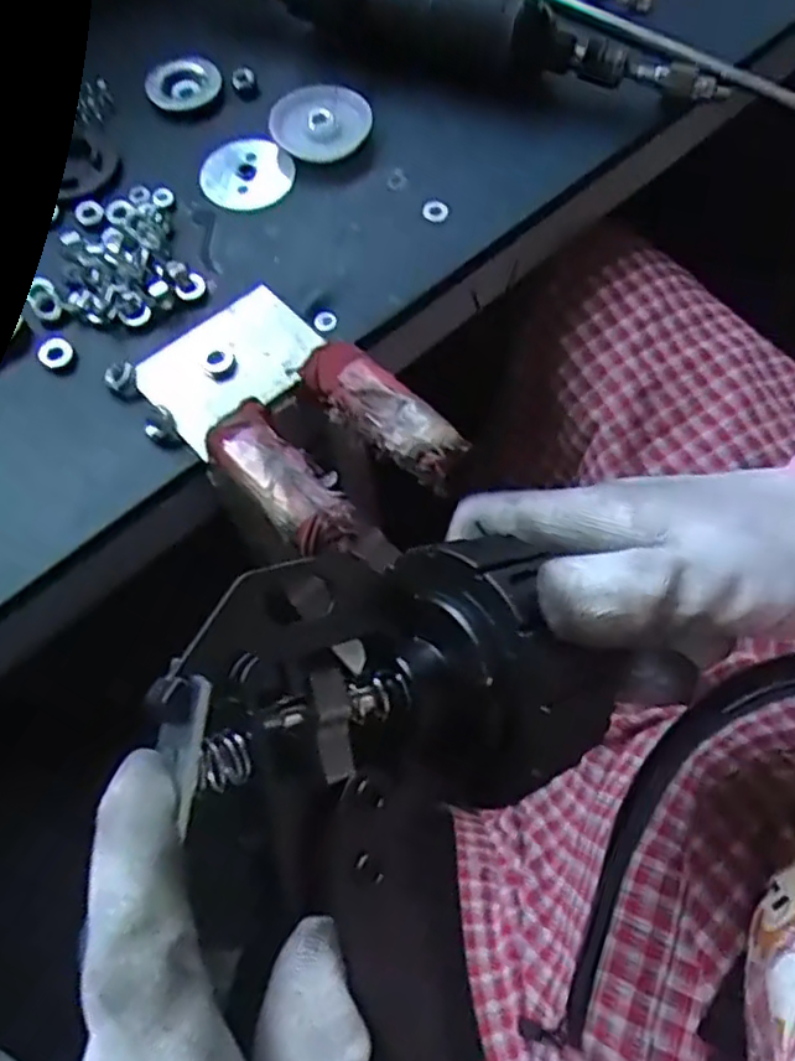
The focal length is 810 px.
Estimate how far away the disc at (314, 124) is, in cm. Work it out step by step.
Endpoints: (268, 124), (373, 124)
Physical size ≈ 5.3 cm
Size in pixels = 373 − 268 = 105 px
Distance from the camera = focal length × physical size ÷ size in pixels = 810 × 5.3 ÷ 105 = 40.9 cm
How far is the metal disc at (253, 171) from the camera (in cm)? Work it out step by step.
Endpoints: (199, 175), (295, 175)
Physical size ≈ 4.8 cm
Size in pixels = 295 − 199 = 96 px
Distance from the camera = focal length × physical size ÷ size in pixels = 810 × 4.8 ÷ 96 = 40.5 cm
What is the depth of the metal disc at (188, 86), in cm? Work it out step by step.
Endpoints: (144, 86), (222, 86)
Physical size ≈ 4.1 cm
Size in pixels = 222 − 144 = 78 px
Distance from the camera = focal length × physical size ÷ size in pixels = 810 × 4.1 ÷ 78 = 42.6 cm
